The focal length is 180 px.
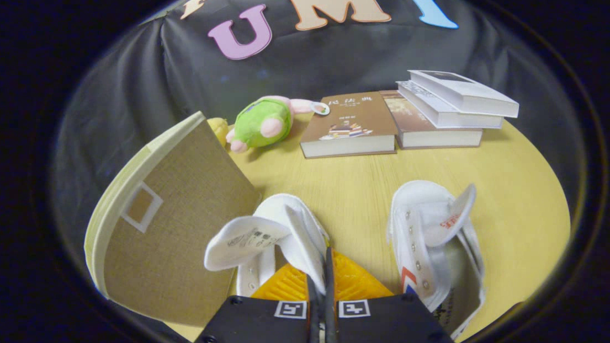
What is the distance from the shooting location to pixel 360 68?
56.3 centimetres

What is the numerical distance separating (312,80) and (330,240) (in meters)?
0.687

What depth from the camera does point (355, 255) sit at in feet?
0.551

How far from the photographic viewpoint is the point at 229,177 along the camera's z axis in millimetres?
221

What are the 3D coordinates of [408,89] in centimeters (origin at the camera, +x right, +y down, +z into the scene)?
(23.0, -22.5, 33.0)

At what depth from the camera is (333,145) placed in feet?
0.982

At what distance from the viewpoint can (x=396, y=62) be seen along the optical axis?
493mm

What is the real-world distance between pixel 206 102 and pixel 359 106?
77.9 centimetres

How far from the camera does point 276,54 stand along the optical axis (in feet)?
1.917

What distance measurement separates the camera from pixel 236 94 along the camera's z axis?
735 millimetres

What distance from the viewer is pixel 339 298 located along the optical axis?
7.2 centimetres

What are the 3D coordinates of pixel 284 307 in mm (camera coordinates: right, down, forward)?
(-12, 70, 59)

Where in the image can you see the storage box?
[169,231]

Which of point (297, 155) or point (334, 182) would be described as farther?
point (297, 155)

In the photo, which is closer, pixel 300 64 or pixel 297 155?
pixel 297 155

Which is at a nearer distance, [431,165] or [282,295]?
[282,295]

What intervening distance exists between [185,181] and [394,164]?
0.914ft

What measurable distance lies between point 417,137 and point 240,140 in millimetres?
335
